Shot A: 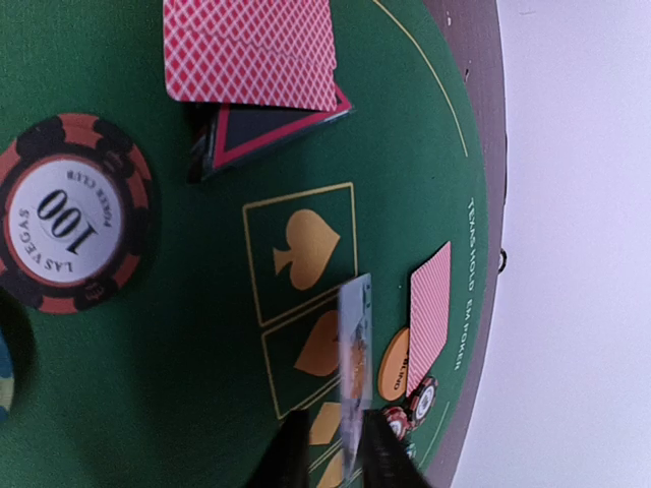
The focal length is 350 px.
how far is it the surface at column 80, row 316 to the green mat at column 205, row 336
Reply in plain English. Taking depth into account, the surface at column 80, row 316 and the green mat at column 205, row 336 are 3.9 centimeters apart.
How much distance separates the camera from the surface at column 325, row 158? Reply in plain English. By my estimate, the surface at column 325, row 158 is 12.9 centimeters from the camera.
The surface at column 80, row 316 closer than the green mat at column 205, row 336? yes
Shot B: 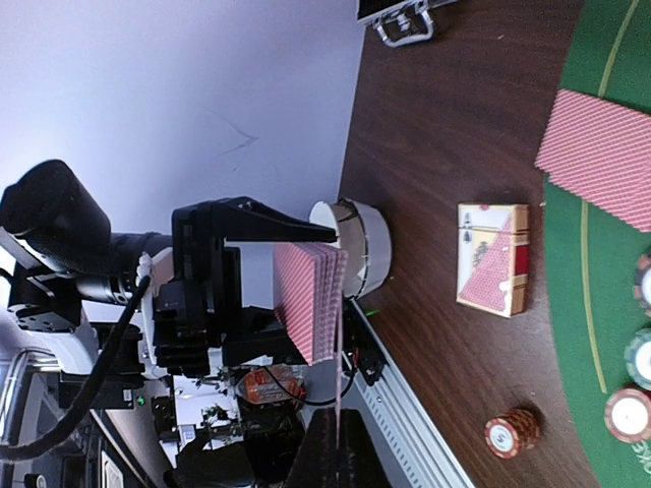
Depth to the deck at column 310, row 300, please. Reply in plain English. The distance between the camera and the deck at column 310, row 300 comes out to 17.9 centimeters.
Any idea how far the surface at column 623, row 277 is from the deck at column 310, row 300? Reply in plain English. The distance of the surface at column 623, row 277 from the deck at column 310, row 300 is about 20.2 centimeters.
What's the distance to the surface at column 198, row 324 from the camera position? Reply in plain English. The estimated depth of the surface at column 198, row 324 from the camera is 13.3 centimeters.
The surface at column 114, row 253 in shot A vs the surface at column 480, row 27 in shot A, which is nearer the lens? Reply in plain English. Looking at the surface at column 114, row 253 in shot A and the surface at column 480, row 27 in shot A, the camera sits closer to the surface at column 114, row 253 in shot A.
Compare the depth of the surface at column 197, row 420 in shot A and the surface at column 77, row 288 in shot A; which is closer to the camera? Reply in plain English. Between the surface at column 77, row 288 in shot A and the surface at column 197, row 420 in shot A, the nearer to the camera turns out to be the surface at column 77, row 288 in shot A.
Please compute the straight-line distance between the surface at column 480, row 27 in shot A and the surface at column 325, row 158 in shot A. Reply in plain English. In the real scene, the surface at column 480, row 27 in shot A and the surface at column 325, row 158 in shot A are separated by 26.3 centimeters, point to point.
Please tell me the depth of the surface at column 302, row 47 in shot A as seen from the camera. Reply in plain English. The estimated depth of the surface at column 302, row 47 in shot A from the camera is 9.6 centimeters.
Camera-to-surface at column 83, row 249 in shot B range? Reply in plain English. The surface at column 83, row 249 in shot B appears at a camera distance of 17.8 centimeters.
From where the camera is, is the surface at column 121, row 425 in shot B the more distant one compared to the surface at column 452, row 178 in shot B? yes
